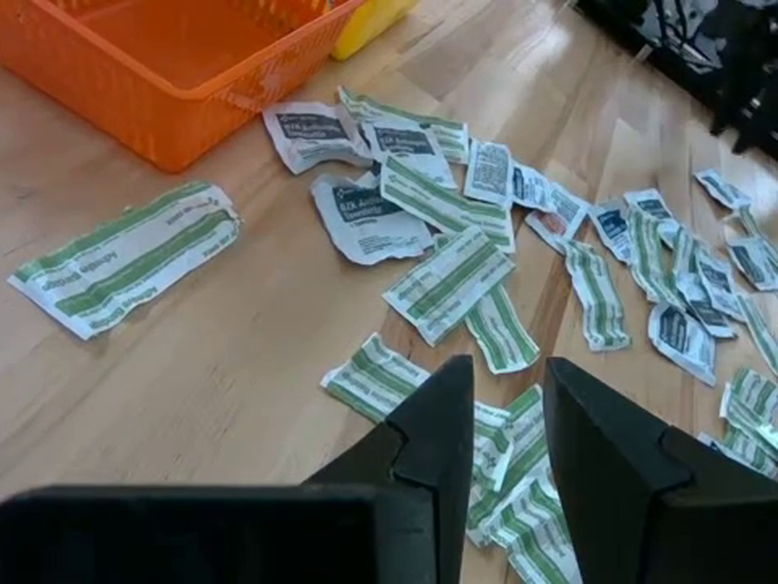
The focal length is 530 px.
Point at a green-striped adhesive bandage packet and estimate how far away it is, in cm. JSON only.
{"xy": [88, 283], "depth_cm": 19.2}
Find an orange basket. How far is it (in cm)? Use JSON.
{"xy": [120, 55], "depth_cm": 18.2}
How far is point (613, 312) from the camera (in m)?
0.329
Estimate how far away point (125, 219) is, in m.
0.212
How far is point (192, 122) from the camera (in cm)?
20.5
